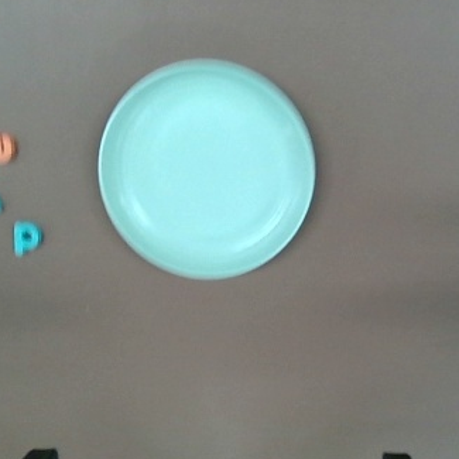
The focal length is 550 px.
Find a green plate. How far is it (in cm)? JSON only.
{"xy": [206, 158], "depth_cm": 52.0}
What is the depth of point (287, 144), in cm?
50.8
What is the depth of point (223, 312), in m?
0.578
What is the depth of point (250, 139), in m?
0.512
